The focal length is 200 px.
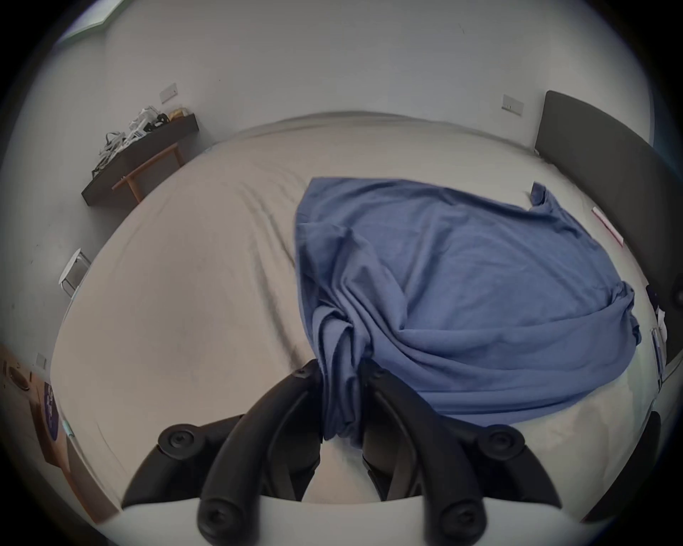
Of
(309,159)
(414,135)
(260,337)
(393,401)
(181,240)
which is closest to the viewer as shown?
(393,401)

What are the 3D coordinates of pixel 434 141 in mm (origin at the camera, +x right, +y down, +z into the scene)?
(305, -438, 529)

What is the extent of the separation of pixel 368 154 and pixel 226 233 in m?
0.364

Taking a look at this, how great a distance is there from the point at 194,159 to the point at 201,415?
3.357 feet

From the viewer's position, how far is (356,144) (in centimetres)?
48.1

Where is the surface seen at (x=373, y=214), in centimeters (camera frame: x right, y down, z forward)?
(4.2, -7.8, 25.8)

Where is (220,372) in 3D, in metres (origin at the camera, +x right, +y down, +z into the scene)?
(-0.106, 0.086, 0.143)

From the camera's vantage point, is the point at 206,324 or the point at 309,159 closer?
the point at 206,324

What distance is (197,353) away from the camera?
0.153 meters

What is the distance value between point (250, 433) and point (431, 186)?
0.363 m

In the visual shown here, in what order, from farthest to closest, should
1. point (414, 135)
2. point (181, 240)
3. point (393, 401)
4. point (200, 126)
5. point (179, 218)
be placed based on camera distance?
1. point (200, 126)
2. point (414, 135)
3. point (179, 218)
4. point (181, 240)
5. point (393, 401)

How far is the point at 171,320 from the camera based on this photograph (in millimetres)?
175

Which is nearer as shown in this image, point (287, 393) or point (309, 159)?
point (287, 393)

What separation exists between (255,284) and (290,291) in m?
0.042

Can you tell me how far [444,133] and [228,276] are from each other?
0.915m

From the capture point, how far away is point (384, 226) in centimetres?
24.2

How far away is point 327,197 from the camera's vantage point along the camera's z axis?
28.8cm

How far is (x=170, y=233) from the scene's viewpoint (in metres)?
0.285

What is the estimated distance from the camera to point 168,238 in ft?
0.905

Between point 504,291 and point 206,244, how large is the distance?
1.255ft

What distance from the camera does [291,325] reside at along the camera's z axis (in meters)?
0.171

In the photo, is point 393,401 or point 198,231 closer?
point 393,401

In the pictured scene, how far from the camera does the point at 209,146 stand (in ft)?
3.304
